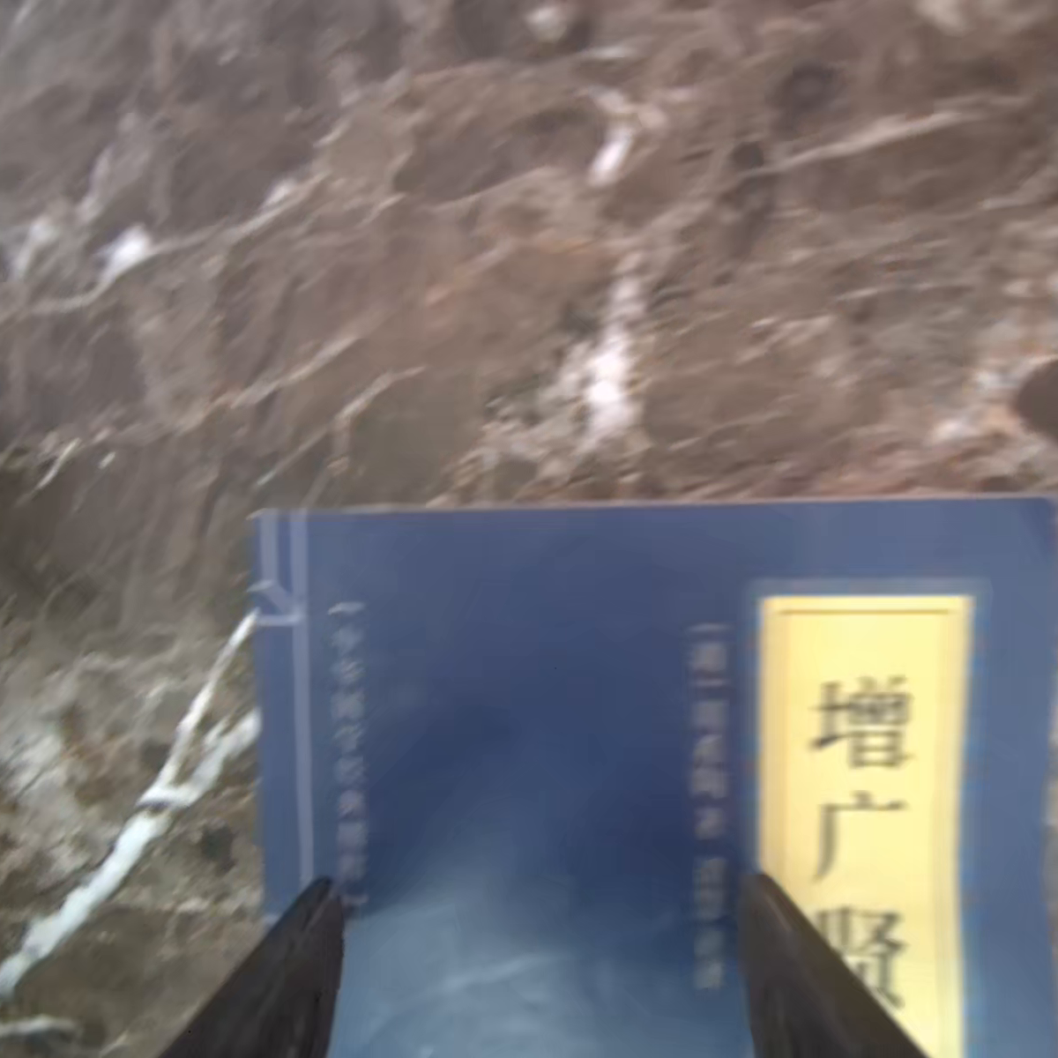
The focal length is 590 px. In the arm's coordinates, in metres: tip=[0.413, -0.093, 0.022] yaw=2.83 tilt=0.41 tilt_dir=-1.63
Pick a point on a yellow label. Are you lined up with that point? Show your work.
Yellow label: pixel (865, 659)
Going straight down, the gripper lands at: (529, 846)
Offset right in the image ≈ 0.055 m
Offset up in the image ≈ 0.030 m
Image right, in the arm's axes = (cos(yaw), sin(yaw)) = (cos(2.83), sin(2.83)) = (-0.952, 0.307)
Image up, in the arm's axes = (-sin(yaw), cos(yaw)) = (-0.307, -0.952)
Move = offset right × image right + offset up × image up = 0.055 × (-0.952, 0.307) + 0.030 × (-0.307, -0.952) = (-0.062, -0.012) m
New position = tip + move = (0.413, -0.093) + (-0.062, -0.012) = (0.351, -0.105) m
Distance to move = √((-0.062)² + (-0.012)²) = 0.063 m
Lined up (within 0.02 m)? 0.063 ≥ 0.02, so no
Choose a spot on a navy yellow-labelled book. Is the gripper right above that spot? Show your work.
Navy yellow-labelled book: pixel (588, 711)
Going straight down, the gripper lands at: (529, 846)
Offset right in the image ≈ 0.010 m
Offset up in the image ≈ 0.022 m
Image right, in the arm's axes = (cos(yaw), sin(yaw)) = (cos(2.83), sin(2.83)) = (-0.952, 0.307)
Image up, in the arm's axes = (-sin(yaw), cos(yaw)) = (-0.307, -0.952)
Move = offset right × image right + offset up × image up = 0.010 × (-0.952, 0.307) + 0.022 × (-0.307, -0.952) = (-0.016, -0.018) m
New position = tip + move = (0.413, -0.093) + (-0.016, -0.018) = (0.397, -0.111) m
Distance to move = √((-0.016)² + (-0.018)²) = 0.024 m
Lined up (within 0.02 m)? 0.024 ≥ 0.02, so no
